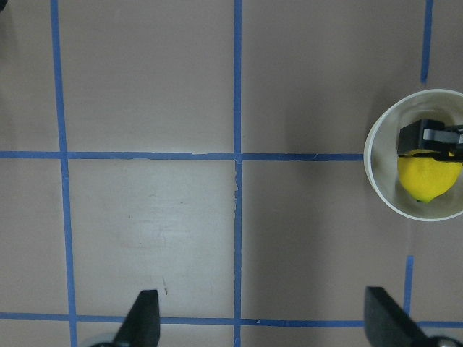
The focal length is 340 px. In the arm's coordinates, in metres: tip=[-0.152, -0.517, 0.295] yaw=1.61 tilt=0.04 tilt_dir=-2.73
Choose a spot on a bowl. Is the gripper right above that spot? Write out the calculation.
Bowl: pixel (441, 105)
Where the gripper would land: (247, 199)
Gap right in the picture ≈ 0.240 m
Gap up in the picture ≈ 0.119 m
Picture right, in the arm's axes = (cos(yaw), sin(yaw)) = (cos(1.61), sin(1.61)) = (-0.039, 0.999)
Picture up, in the arm's axes = (-sin(yaw), cos(yaw)) = (-0.999, -0.039)
Move = gap right · picture right + gap up · picture up = 0.240 · (-0.039, 0.999) + 0.119 · (-0.999, -0.039) = (-0.128, 0.235) m
New position = tip + move = (-0.152, -0.517) + (-0.128, 0.235) = (-0.280, -0.282) m
Distance to move = √((-0.128)² + 0.235²) = 0.268 m
Lined up (within 0.02 m)? 0.268 ≥ 0.02, so no
